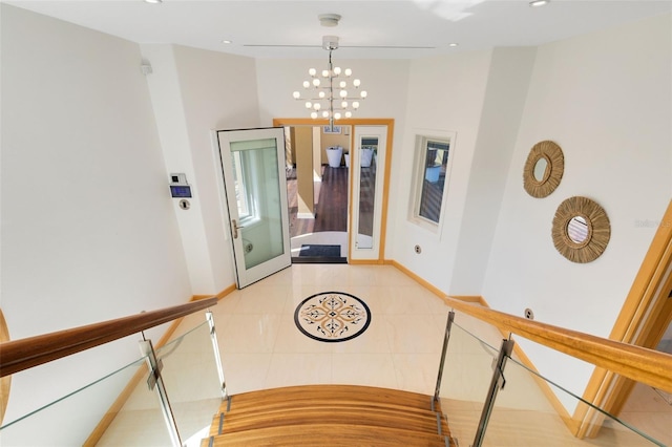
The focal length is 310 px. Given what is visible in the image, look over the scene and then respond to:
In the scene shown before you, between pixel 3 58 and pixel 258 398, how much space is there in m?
2.78

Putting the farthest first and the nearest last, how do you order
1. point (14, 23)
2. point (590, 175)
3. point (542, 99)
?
point (542, 99) > point (590, 175) > point (14, 23)

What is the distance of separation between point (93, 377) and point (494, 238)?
412 centimetres

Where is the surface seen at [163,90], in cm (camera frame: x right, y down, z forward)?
(-174, -133, 307)

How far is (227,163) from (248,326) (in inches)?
77.8

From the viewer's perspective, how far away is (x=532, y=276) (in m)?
2.98

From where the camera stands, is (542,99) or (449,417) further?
(542,99)

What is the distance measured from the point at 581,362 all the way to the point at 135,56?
4.61 meters

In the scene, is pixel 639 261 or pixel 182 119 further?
pixel 182 119

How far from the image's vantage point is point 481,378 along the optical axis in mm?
1791

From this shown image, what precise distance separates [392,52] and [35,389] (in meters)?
4.09

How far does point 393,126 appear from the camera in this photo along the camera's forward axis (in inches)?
160

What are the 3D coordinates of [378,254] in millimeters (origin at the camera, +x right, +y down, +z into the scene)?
(684, 498, 4910)

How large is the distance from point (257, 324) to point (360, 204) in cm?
226

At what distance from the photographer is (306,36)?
2617 millimetres

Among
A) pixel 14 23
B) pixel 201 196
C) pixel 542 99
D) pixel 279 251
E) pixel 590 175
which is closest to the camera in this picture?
pixel 14 23

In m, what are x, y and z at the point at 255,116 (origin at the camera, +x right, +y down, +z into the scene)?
(-1.06, -1.40, 4.02)

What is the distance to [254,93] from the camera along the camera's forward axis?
3.91 meters

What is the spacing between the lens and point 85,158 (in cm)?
232

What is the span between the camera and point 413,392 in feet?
8.28

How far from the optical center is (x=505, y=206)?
11.4ft

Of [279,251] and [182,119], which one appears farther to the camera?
[279,251]

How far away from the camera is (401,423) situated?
2084 millimetres
